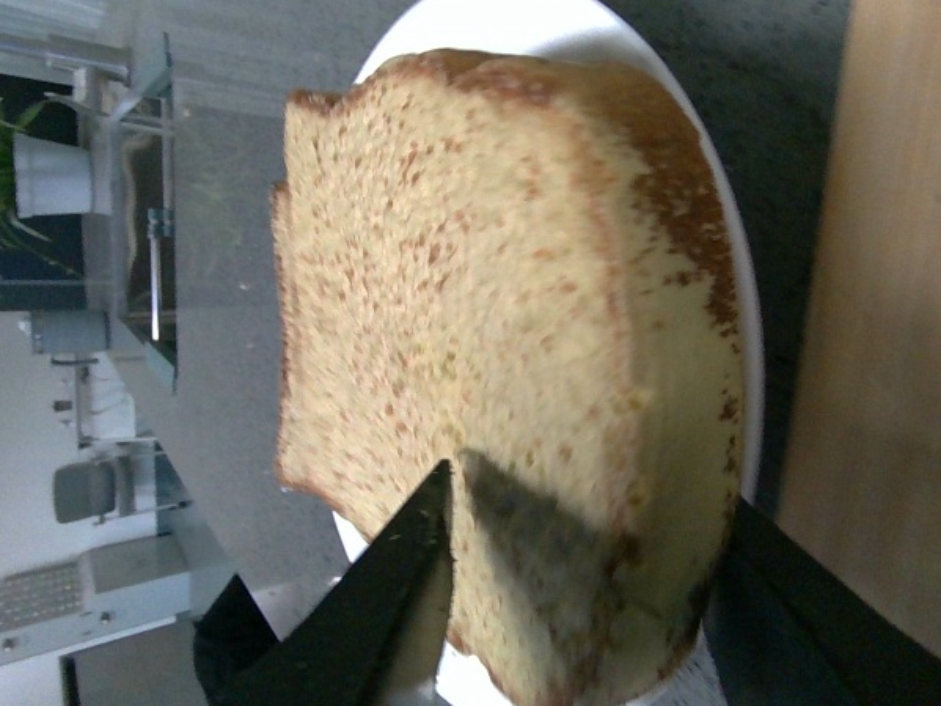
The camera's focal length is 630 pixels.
### Along the approach vector, what's the offset from the TCP to the plate at (500, 13), in cm?
6.7

### What's the sideways correction so the jaws line up with the plate at (500, 13), in cm?
left by 0.9

### Is it an upward or downward move in the gripper's image to point at the plate at (500, 13)?
up

